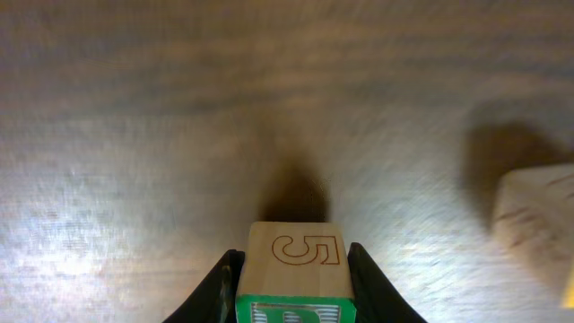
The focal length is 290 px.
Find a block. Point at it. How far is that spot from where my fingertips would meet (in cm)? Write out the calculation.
Where the fingertips would meet: at (284, 265), depth ≈ 9.5 cm
Block: at (296, 287), depth ≈ 7.2 cm
Ahead = object depth − fingertip depth = 7.2 − 9.5 = -2.3 cm
Right of the fingertips ≈ 0.3 cm
Down from the fingertips ≈ -0.3 cm
Distance = √(ahead² + right² + down²) = √((-2.3)² + 0.3² + (-0.3)²) = 2.3 cm
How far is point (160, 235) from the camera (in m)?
0.106
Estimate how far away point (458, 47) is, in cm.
8.6
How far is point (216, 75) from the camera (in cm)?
8.6
